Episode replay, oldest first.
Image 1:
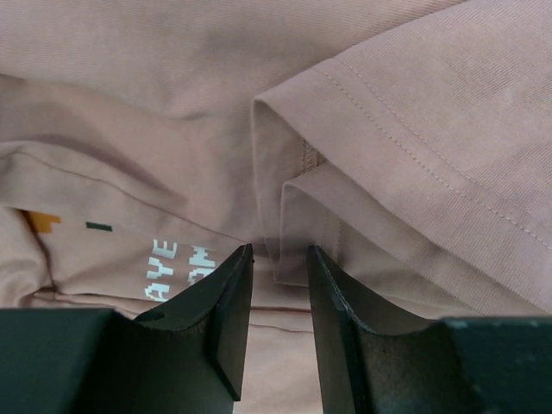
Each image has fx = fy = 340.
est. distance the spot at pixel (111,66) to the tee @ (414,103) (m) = 0.11
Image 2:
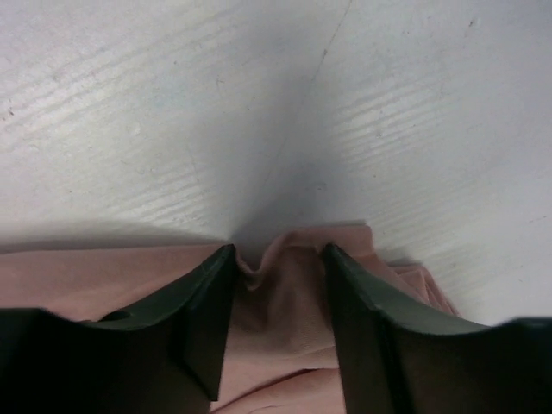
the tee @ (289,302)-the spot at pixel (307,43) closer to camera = spot at pixel (307,43)
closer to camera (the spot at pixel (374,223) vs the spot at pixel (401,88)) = spot at pixel (401,88)
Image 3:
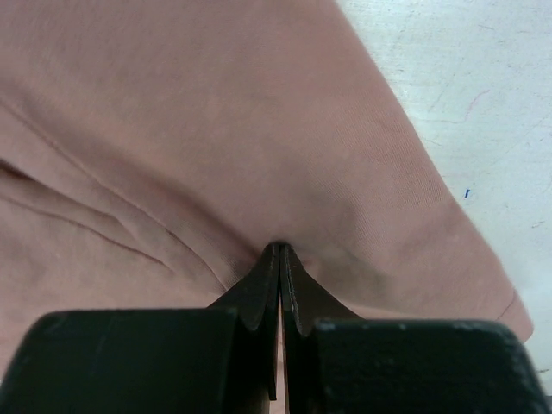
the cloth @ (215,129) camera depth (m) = 0.12
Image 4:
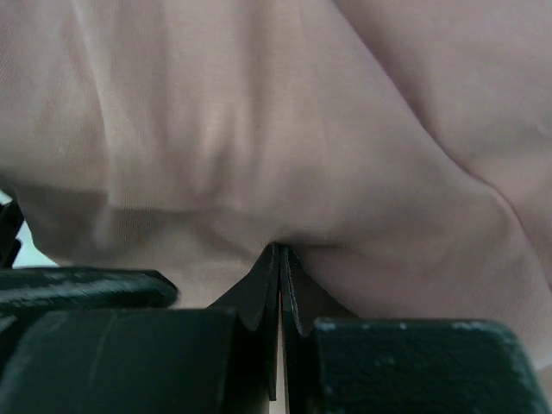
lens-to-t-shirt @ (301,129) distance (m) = 0.12
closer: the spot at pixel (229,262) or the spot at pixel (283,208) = spot at pixel (283,208)
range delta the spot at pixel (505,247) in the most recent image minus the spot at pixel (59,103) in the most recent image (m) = -0.02
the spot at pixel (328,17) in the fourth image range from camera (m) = 0.10
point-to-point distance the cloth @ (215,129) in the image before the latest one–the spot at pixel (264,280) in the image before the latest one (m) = 0.06
